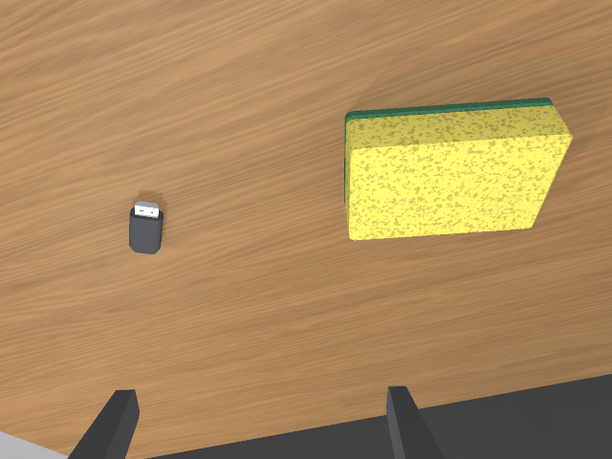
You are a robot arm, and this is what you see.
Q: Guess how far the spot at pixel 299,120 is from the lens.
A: about 27.2 cm
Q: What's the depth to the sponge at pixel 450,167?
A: about 25.8 cm
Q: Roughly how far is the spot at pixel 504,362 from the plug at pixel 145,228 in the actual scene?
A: about 39.4 cm
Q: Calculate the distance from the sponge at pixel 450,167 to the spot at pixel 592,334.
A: about 32.7 cm
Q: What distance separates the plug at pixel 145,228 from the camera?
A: about 31.8 cm
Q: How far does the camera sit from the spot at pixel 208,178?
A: about 30.1 cm
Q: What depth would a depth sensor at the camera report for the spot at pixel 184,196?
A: about 31.2 cm
